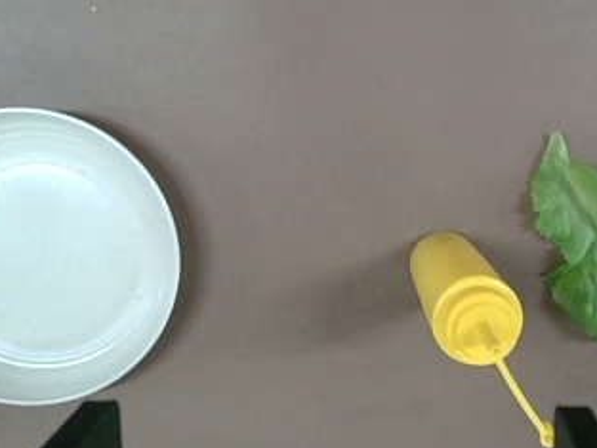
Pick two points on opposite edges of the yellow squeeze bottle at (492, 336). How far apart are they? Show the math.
Physical span ≈ 4.0 cm
Opposite edges: (462, 363), (521, 312)
Span in pixels = √((521 - 462)² + (363 - 312)²) = 78 px
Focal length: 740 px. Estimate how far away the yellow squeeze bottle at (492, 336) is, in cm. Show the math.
Depth = focal length · physical span / span in pixels = 740 · 4.0 / 78 = 37.9 cm
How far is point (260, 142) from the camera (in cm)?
50.4
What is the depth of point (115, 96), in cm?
49.6
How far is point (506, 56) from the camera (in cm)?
50.7
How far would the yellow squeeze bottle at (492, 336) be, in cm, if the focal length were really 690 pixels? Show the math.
Depth = focal length · physical span / span in pixels = 690 · 4.0 / 78 = 35.4 cm
